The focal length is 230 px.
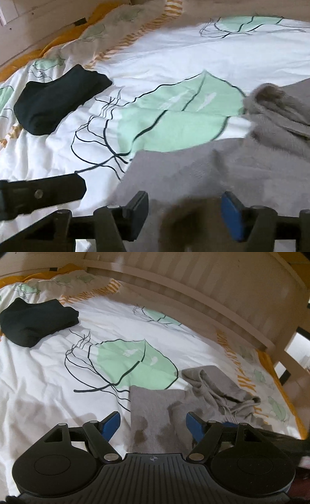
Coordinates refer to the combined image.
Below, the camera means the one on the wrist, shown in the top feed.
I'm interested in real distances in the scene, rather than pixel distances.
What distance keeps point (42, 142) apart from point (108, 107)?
15.6 centimetres

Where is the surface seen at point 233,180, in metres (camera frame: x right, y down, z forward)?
(0.075, 0.052, 0.208)

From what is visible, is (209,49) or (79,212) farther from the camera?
(209,49)

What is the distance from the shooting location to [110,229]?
0.246 ft

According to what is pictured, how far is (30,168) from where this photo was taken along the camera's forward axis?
37.6 centimetres

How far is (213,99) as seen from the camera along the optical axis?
372 mm

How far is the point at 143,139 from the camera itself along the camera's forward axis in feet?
1.08

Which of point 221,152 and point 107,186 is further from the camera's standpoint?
point 107,186

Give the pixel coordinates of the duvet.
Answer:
[151, 64]

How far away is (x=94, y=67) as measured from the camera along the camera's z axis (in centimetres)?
67.7

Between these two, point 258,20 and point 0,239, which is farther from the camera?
point 258,20

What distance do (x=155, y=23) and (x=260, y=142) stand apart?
82.8 cm

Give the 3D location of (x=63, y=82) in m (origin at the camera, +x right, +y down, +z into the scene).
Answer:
(-0.236, -0.113, 0.559)

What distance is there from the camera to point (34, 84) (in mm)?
596

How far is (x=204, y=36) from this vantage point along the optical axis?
63.4cm

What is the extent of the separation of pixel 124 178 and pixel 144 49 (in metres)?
0.52

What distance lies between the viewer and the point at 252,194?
0.19m

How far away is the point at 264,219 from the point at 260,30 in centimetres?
57.8
